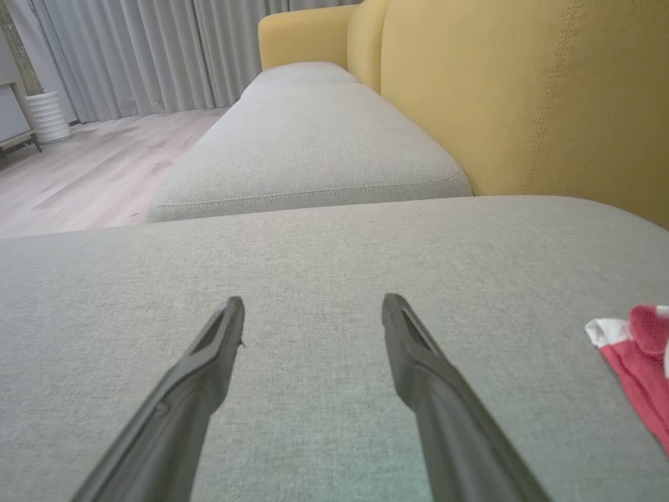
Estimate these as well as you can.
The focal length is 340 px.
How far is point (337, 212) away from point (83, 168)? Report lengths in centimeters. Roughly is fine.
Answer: 222 centimeters or so.
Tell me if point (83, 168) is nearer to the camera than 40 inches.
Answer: No.
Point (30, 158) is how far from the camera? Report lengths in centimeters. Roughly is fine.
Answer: I'd say 227 centimeters.
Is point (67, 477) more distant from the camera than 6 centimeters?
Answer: Yes.
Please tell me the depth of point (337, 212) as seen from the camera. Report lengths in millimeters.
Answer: Estimated at 380 millimeters.
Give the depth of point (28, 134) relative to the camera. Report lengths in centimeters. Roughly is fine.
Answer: About 233 centimeters from the camera.
